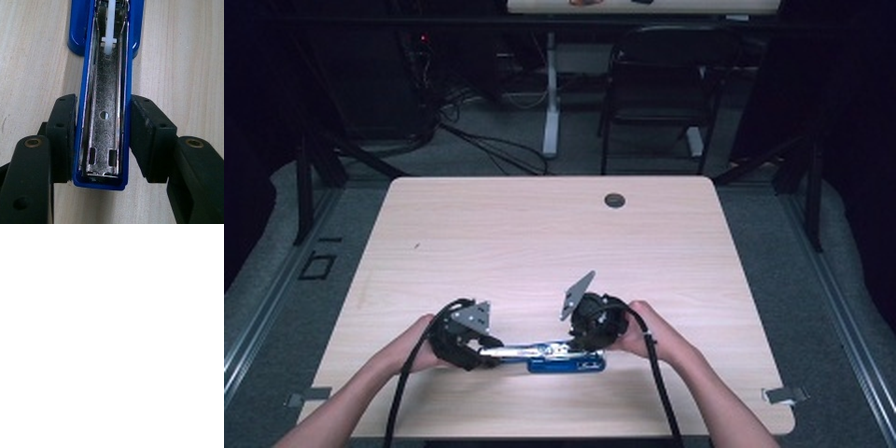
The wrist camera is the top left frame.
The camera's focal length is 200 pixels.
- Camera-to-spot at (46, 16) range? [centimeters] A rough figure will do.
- 14 cm
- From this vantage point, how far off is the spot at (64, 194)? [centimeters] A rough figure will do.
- 12 cm
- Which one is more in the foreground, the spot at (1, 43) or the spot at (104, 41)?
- the spot at (104, 41)
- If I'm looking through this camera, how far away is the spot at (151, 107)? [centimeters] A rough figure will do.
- 9 cm
